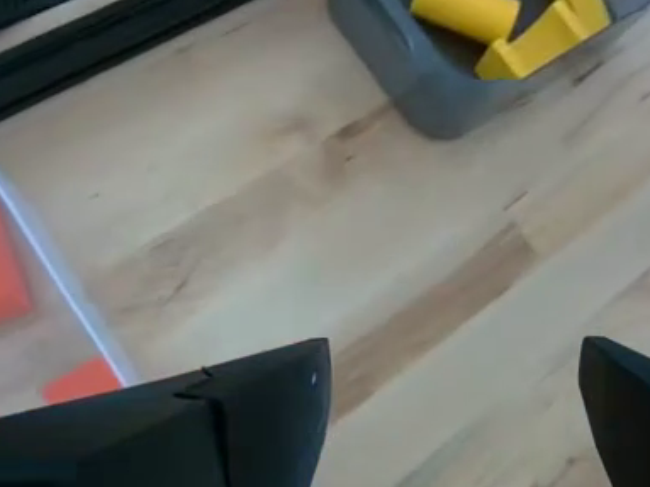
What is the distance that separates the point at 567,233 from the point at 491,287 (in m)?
0.062

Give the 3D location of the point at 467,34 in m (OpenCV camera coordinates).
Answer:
(0.087, -0.127, 0.329)

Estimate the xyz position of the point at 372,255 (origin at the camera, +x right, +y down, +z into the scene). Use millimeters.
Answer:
(27, 7, 306)

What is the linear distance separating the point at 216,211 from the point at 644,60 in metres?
0.303

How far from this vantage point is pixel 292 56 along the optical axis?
13.17 inches

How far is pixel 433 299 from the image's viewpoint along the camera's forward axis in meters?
0.302

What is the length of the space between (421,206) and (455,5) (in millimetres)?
120

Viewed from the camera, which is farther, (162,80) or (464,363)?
(162,80)

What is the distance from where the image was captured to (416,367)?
0.955ft

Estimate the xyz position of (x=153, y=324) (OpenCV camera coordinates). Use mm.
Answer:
(-84, 41, 288)

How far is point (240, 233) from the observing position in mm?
304

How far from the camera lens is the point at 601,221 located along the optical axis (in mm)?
322

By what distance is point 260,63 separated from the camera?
0.332m

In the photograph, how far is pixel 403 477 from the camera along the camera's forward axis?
0.276m

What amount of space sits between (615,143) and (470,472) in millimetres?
226

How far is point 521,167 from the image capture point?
1.075 feet

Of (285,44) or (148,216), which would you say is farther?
(285,44)

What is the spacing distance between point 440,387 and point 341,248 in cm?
9.3

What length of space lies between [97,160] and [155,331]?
0.315 ft

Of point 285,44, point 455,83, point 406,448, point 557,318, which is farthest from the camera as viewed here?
point 285,44

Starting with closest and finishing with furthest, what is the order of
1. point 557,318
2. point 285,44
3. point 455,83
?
point 455,83 → point 557,318 → point 285,44

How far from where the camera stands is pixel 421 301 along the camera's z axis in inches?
11.85

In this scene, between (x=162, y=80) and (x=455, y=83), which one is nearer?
(x=455, y=83)
